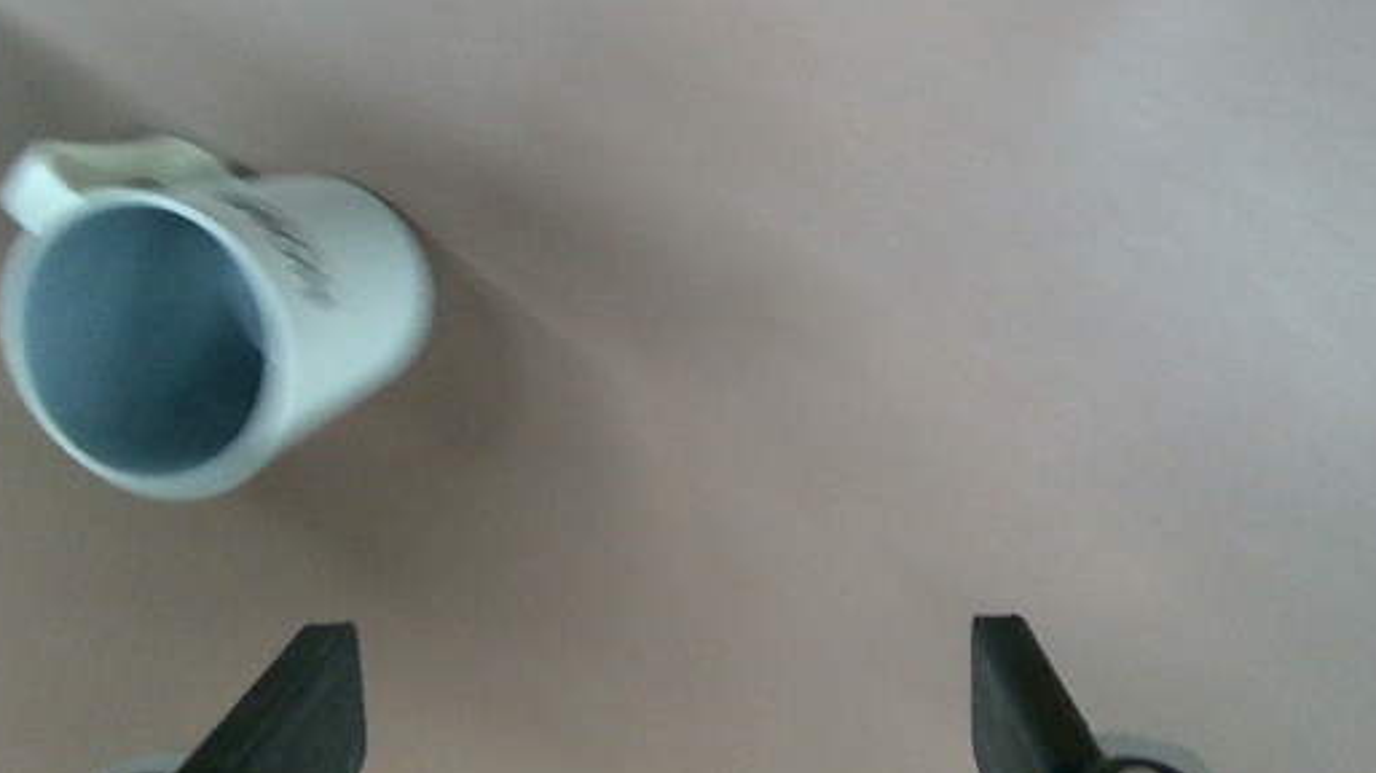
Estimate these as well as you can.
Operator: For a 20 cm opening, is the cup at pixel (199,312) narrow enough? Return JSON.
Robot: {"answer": true}
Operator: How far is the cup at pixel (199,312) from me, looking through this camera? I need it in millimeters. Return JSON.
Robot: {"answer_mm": 328}
